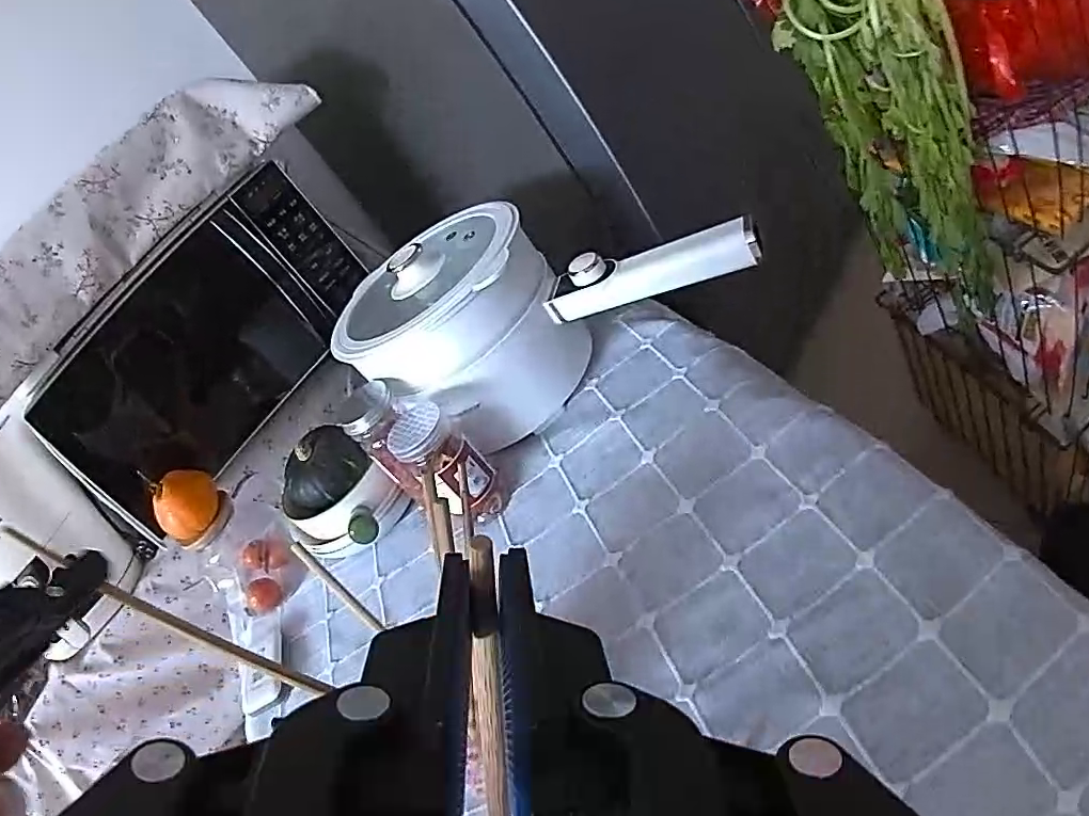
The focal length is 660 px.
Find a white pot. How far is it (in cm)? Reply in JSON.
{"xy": [452, 318], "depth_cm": 57.4}
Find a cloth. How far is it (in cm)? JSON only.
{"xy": [208, 134], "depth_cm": 67.9}
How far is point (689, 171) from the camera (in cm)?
73.0
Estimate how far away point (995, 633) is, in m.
0.268
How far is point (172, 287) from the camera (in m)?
0.711
